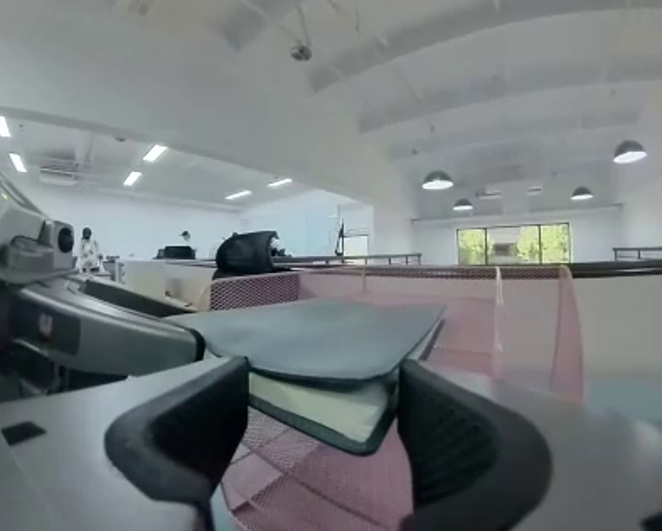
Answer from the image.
What distance separates the spot at (347, 157) from the camera (cm)? Round it. Format: JSON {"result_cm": 441}
What's the z-distance of the spot at (314, 172) from the camera (cm)? Round it. Format: JSON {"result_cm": 393}
distance from camera to the spot at (295, 410) (cm)? Round it. Format: JSON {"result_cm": 9}
Relative to the spot at (167, 59), how far back does the spot at (364, 233) sit (cm)? Round it. Format: JSON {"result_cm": 356}
Given the spot at (260, 26) and the spot at (91, 208), return the one farther from the camera. Format: JSON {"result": "spot at (91, 208)"}
If you stretched a string from the spot at (91, 208) straight to the spot at (260, 26), how long would it be (cm)? Round it. Format: JSON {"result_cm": 527}
